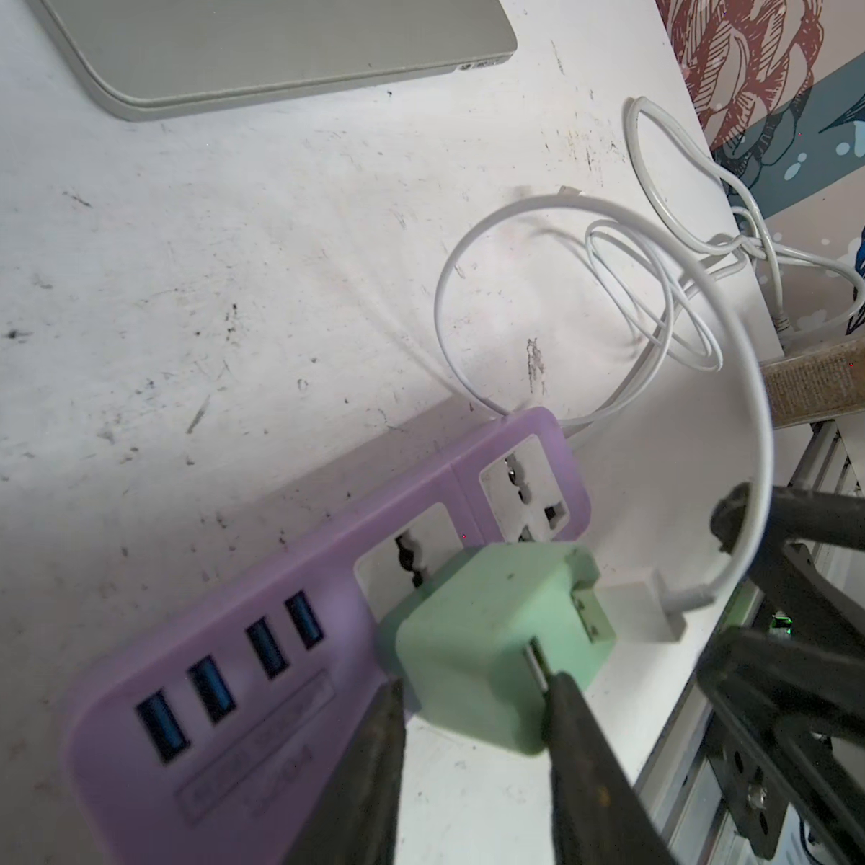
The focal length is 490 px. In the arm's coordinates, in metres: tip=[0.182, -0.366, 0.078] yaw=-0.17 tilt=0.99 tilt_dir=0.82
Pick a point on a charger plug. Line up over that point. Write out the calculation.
Charger plug: pixel (507, 596)
Spot straight below the gripper: (469, 698)
Gap right in the image ~ 0.010 m
Gap up in the image ~ 0.018 m
Image right, in the arm's axes = (cos(yaw), sin(yaw)) = (cos(-0.17), sin(-0.17)) = (0.986, -0.169)
Image up, in the arm's axes = (-sin(yaw), cos(yaw)) = (0.169, 0.986)
Move = gap right * image right + gap up * image up = 0.010 * (0.986, -0.169) + 0.018 * (0.169, 0.986) = (0.013, 0.016) m
Target = tip + move = (0.182, -0.366) + (0.013, 0.016) = (0.195, -0.350) m
Distance to move = sqrt(0.013**2 + 0.016**2) = 0.021 m
Lined up before the move (within 0.02 m)? 0.021 >= 0.02, so no
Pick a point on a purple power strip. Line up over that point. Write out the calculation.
Purple power strip: pixel (191, 788)
Spot straight below the gripper: (469, 698)
Gap right in the image ~ -0.040 m
Gap up in the image ~ -0.015 m
Image right, in the arm's axes = (cos(yaw), sin(yaw)) = (cos(-0.17), sin(-0.17)) = (0.986, -0.169)
Image up, in the arm's axes = (-sin(yaw), cos(yaw)) = (0.169, 0.986)
Move = gap right * image right + gap up * image up = -0.040 * (0.986, -0.169) + (-0.015) * (0.169, 0.986) = (-0.042, -0.008) m
Target = tip + move = (0.182, -0.366) + (-0.042, -0.008) = (0.140, -0.374) m
Distance to move = sqrt((-0.042)**2 + (-0.008)**2) = 0.043 m
Lined up before the move (within 0.02 m)? 0.043 >= 0.02, so no
